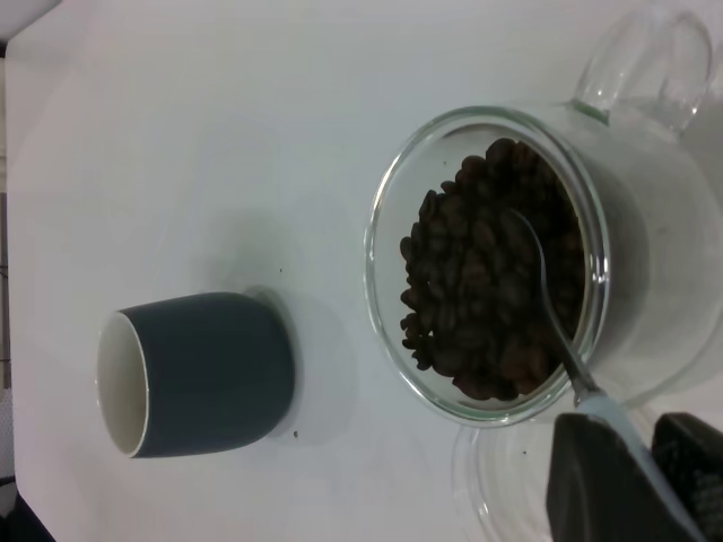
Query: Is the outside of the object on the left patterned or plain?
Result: Its outside is plain, with no visible pattern.
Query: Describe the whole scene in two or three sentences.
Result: A clear glass mug with dark brown coffee beans in it stands on a white surface, and a spoon held by a dark gripper reaches into the beans. A dark blue-grey cup with a pale inside is off to the left. Part of another clear, round item shows near the bottom edge.
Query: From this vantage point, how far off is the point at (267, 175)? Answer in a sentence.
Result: The depth is 408 millimetres.
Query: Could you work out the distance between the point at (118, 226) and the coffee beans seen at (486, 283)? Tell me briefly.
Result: Best guess: 473 millimetres.
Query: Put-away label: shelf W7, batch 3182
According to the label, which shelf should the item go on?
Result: Shelf W7
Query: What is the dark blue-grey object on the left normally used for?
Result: It is normally used for holding a drink.
